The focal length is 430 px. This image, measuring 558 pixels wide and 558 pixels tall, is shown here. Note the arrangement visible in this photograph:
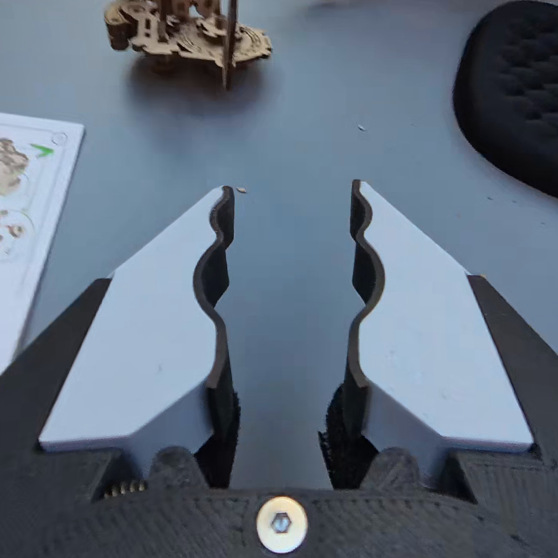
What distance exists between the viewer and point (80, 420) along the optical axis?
0.070m

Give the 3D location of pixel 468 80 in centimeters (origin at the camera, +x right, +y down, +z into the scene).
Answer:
(10.4, -10.9, 21.8)

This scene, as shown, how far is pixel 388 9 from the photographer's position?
241 mm

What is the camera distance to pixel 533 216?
0.708ft

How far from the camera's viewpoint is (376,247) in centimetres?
10.1

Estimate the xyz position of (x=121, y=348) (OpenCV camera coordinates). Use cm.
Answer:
(-2.8, 1.2, 8.1)

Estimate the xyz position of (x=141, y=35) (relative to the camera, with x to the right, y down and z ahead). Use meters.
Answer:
(-0.057, -0.102, 0.169)

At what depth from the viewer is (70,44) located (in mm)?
204

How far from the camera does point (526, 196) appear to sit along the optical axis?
21.9cm

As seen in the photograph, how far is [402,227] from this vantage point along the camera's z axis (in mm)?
108

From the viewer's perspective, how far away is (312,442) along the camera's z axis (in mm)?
174

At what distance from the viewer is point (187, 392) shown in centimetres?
7.3
